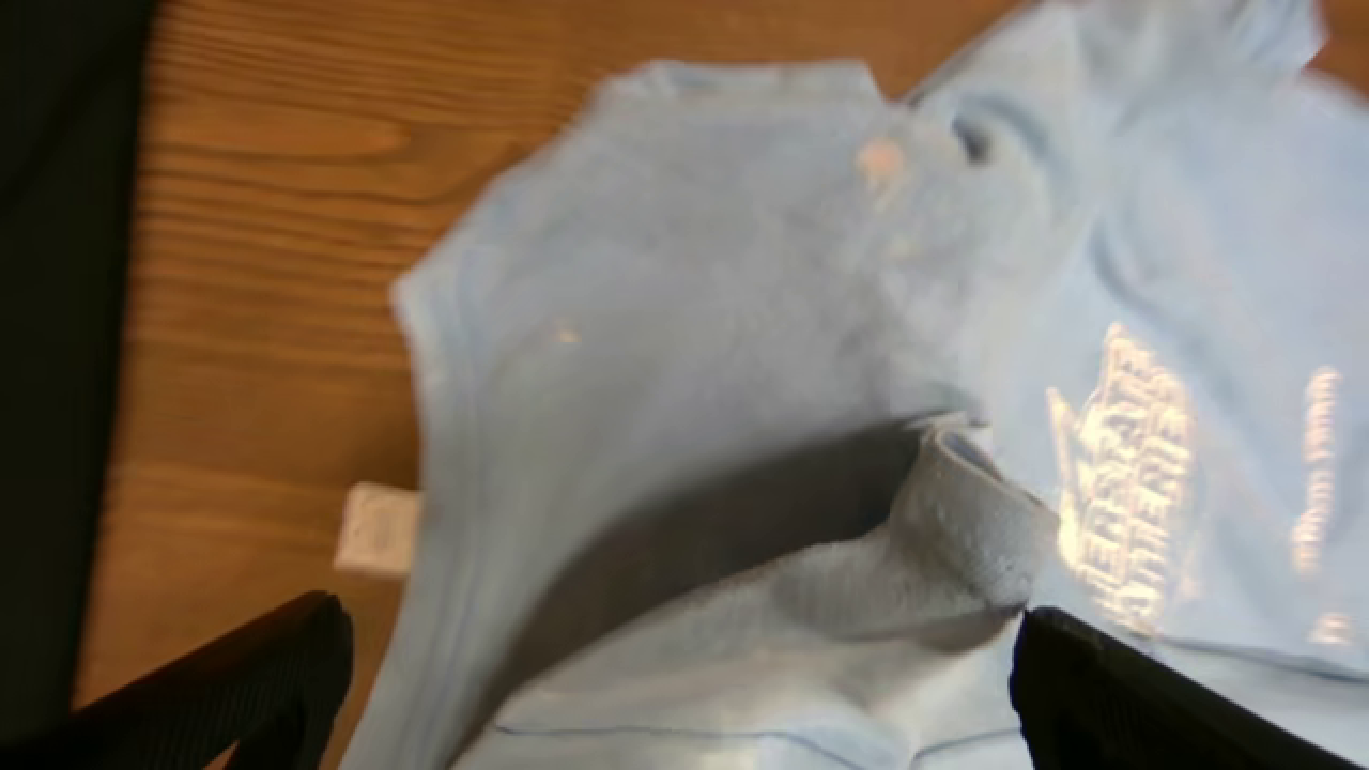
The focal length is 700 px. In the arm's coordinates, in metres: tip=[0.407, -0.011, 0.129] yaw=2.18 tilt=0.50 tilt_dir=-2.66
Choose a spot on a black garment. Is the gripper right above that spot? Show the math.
Black garment: at (73, 41)
Where the gripper would land: (655, 505)
Offset right in the image: about -0.185 m
Offset up in the image: about 0.146 m
Image right, in the arm's axes = (cos(yaw), sin(yaw)) = (cos(2.18), sin(2.18)) = (-0.572, 0.820)
Image up, in the arm's axes = (-sin(yaw), cos(yaw)) = (-0.820, -0.572)
Move = offset right * image right + offset up * image up = -0.185 * (-0.572, 0.820) + 0.146 * (-0.820, -0.572) = (-0.014, -0.235) m
New position = tip + move = (0.407, -0.011) + (-0.014, -0.235) = (0.393, -0.246) m
Distance to move = sqrt((-0.014)^2 + (-0.235)^2) = 0.235 m
Lined up (within 0.02 m)? 0.235 >= 0.02, so no
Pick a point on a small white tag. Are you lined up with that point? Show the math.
Small white tag: at (377, 537)
Where the gripper would land: (655, 505)
Offset right in the image: about -0.091 m
Offset up in the image: about -0.011 m
Image right, in the arm's axes = (cos(yaw), sin(yaw)) = (cos(2.18), sin(2.18)) = (-0.572, 0.820)
Image up, in the arm's axes = (-sin(yaw), cos(yaw)) = (-0.820, -0.572)
Move = offset right * image right + offset up * image up = -0.091 * (-0.572, 0.820) + (-0.011) * (-0.820, -0.572) = (0.061, -0.068) m
New position = tip + move = (0.407, -0.011) + (0.061, -0.068) = (0.468, -0.079) m
Distance to move = sqrt(0.061^2 + (-0.068)^2) = 0.091 m
Lined up (within 0.02 m)? 0.091 >= 0.02, so no
